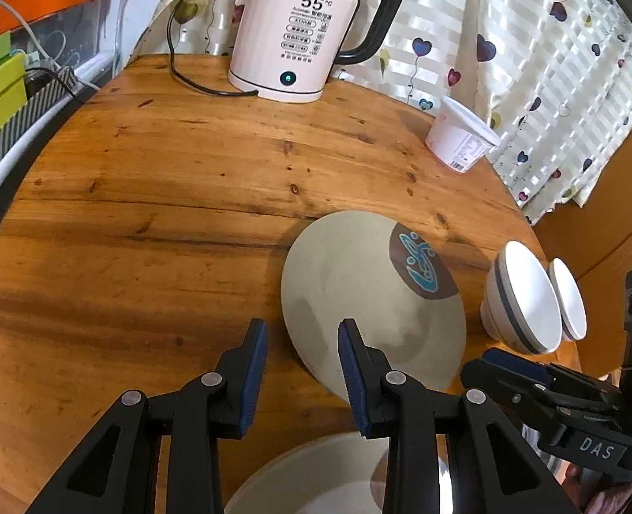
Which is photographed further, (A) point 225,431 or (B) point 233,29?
(B) point 233,29

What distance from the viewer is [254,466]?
0.112m

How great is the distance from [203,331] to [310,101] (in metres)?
0.331

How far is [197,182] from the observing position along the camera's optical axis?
199mm

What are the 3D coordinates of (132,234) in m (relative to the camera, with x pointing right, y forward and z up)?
(-0.126, 0.156, 0.016)

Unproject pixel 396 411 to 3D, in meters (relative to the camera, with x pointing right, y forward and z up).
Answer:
(0.024, 0.067, -0.045)

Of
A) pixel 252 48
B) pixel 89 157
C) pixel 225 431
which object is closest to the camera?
pixel 225 431

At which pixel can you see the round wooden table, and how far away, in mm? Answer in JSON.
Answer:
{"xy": [148, 191], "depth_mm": 178}

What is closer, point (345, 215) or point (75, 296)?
point (75, 296)

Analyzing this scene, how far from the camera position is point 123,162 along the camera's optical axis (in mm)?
183

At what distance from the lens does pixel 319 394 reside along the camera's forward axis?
14.7cm

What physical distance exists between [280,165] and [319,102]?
184 millimetres

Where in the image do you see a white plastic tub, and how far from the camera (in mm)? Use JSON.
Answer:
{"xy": [461, 138], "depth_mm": 333}

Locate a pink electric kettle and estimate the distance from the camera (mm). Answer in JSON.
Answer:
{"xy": [297, 36], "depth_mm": 242}

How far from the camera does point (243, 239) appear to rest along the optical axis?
0.186 meters

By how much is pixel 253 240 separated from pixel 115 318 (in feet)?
0.355

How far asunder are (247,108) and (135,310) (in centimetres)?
25.8

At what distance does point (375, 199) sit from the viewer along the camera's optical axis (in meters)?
0.260

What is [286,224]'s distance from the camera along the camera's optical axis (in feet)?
0.675

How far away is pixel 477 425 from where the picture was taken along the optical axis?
0.053 m
